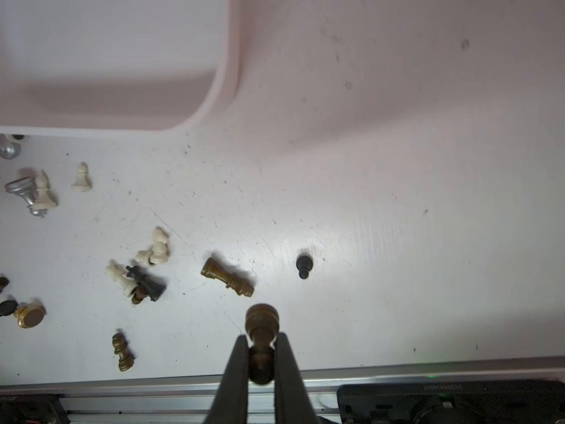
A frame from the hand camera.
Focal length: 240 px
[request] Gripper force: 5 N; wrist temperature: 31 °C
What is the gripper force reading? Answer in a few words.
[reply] 5 N
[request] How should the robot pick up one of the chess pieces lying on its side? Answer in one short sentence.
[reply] Close the fingers gently across its narrow middle and lift it straight up.
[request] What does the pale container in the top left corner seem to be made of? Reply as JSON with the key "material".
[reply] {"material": "plastic"}
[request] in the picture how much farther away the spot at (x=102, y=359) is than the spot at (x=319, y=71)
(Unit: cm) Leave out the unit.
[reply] 10.9
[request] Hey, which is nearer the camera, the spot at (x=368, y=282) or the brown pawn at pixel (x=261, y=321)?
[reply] brown pawn at pixel (x=261, y=321)
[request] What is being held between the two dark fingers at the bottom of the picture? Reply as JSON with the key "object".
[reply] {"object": "chess piece"}
